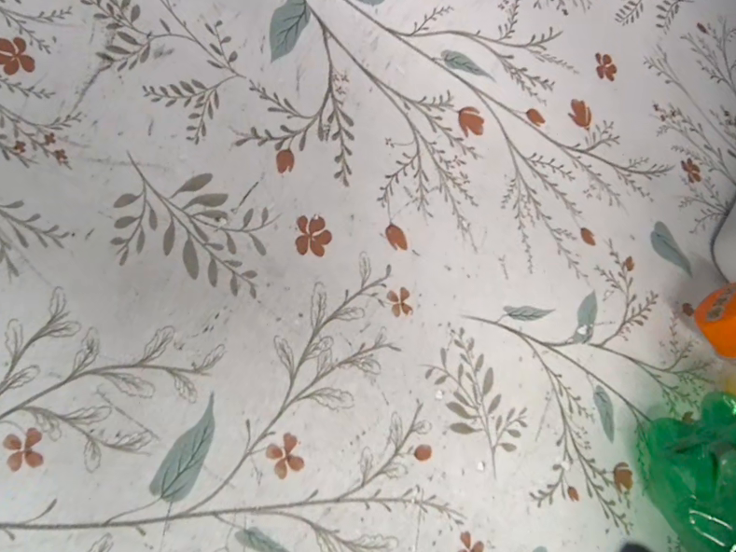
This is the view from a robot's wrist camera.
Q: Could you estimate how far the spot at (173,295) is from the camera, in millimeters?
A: 220
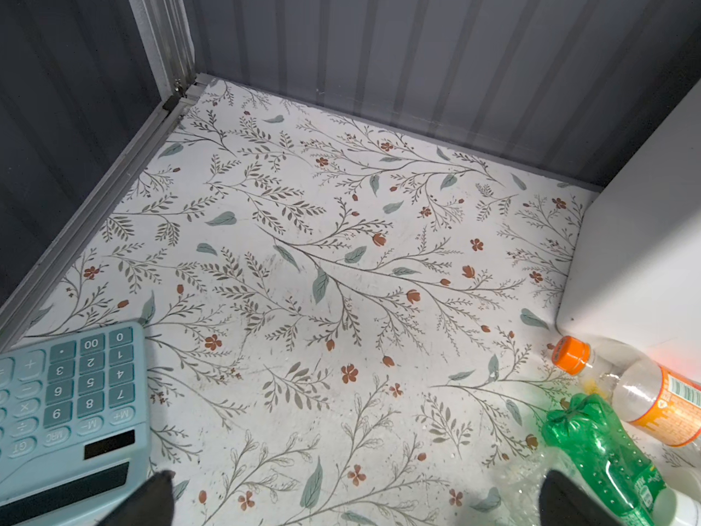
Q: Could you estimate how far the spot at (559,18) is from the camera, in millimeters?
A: 409
